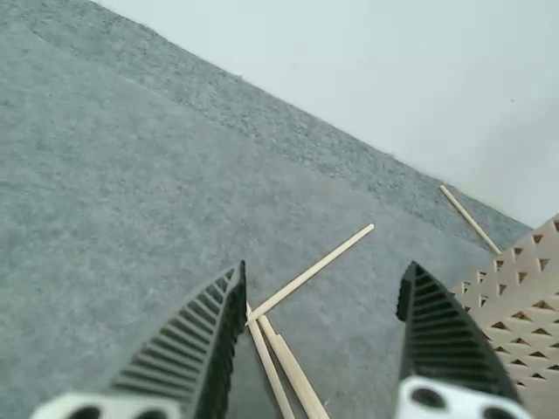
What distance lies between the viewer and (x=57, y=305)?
176 mm

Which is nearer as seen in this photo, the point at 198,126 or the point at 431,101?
the point at 198,126

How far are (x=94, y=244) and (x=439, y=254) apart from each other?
0.896 ft

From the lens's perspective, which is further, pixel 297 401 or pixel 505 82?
pixel 505 82

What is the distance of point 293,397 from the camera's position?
20.6 cm

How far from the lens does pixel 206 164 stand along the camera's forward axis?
0.855ft

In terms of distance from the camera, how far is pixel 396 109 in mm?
462

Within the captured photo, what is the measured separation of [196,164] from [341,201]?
116 mm

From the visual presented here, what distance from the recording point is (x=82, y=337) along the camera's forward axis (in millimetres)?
175

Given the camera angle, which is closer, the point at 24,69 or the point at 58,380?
the point at 58,380

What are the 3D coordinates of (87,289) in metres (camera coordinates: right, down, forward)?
(-0.086, 0.039, 0.187)

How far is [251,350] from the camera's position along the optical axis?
0.679 feet

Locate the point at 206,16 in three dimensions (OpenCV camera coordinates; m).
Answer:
(-0.061, -0.179, 0.373)

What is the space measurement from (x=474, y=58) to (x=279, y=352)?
371mm

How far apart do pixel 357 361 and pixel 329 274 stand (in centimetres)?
5.5

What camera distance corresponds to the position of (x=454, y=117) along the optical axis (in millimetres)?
467

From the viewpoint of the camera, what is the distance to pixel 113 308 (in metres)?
0.187

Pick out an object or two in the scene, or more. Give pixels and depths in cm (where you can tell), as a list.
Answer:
- perforated tan basket [516, 279]
- stray chopstick [471, 219]
- single chopstick [310, 273]: 25.3 cm
